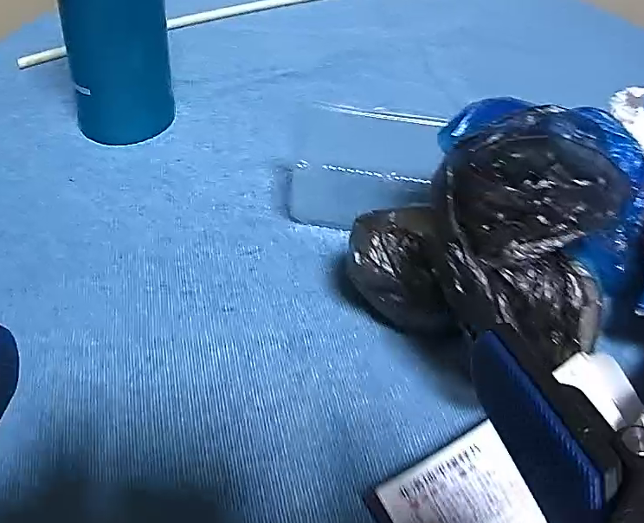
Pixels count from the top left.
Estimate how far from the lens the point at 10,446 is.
around 17 centimeters

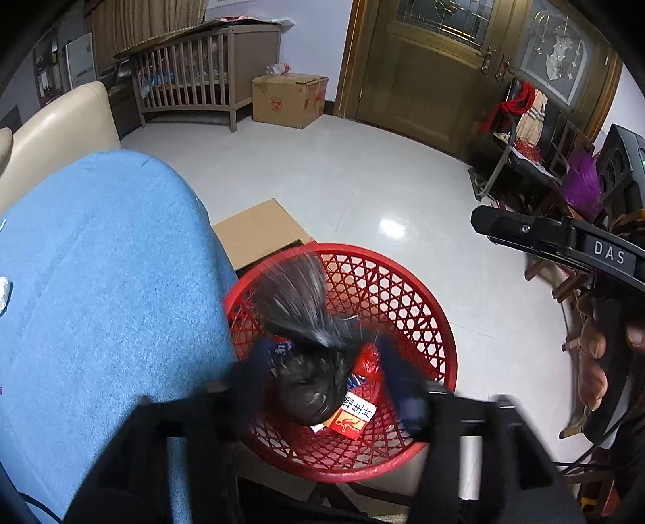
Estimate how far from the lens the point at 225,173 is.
around 110 centimeters

